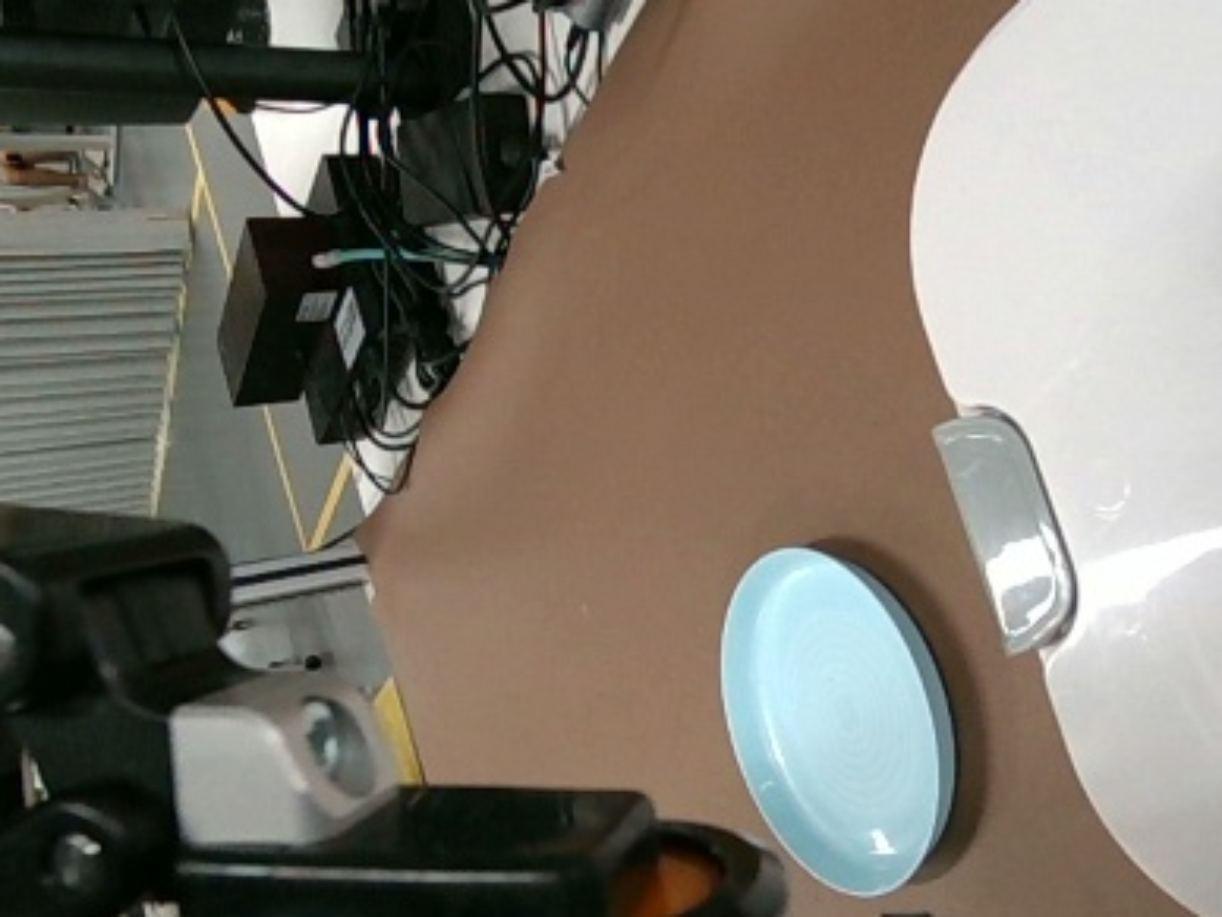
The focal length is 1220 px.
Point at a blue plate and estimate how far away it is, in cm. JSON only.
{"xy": [826, 669], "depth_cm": 64.3}
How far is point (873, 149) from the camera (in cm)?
56.5
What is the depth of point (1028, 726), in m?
0.537
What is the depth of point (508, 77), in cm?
87.0
